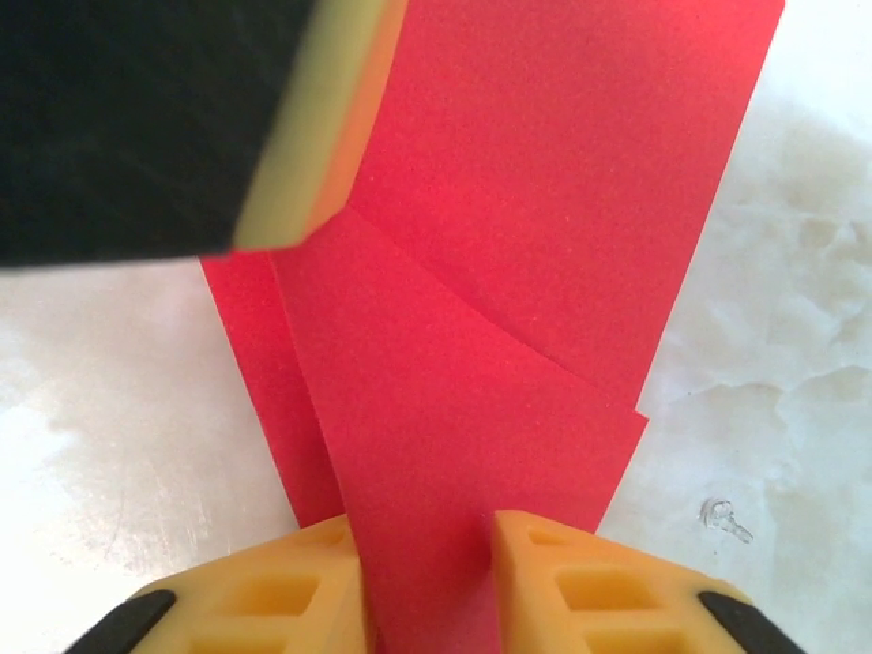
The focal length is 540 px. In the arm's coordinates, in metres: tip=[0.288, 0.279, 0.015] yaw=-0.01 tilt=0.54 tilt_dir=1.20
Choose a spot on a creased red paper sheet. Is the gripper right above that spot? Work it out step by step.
Creased red paper sheet: at (549, 150)
Going straight down, the gripper lands at: (440, 535)
Offset right in the picture ≈ 0.024 m
Offset up in the picture ≈ 0.071 m
Picture right, in the arm's axes = (cos(yaw), sin(yaw)) = (cos(-0.01), sin(-0.01)) = (1.000, -0.010)
Picture up, in the arm's axes = (-sin(yaw), cos(yaw)) = (0.010, 1.000)
Move = offset right · picture right + offset up · picture up = 0.024 · (1.000, -0.010) + 0.071 · (0.010, 1.000) = (0.025, 0.071) m
Target = tip + move = (0.288, 0.279) + (0.025, 0.071) = (0.313, 0.350) m
Length of the move = √(0.025² + 0.071²) = 0.075 m
Lined up (within 0.02 m)? 0.075 ≥ 0.02, so no
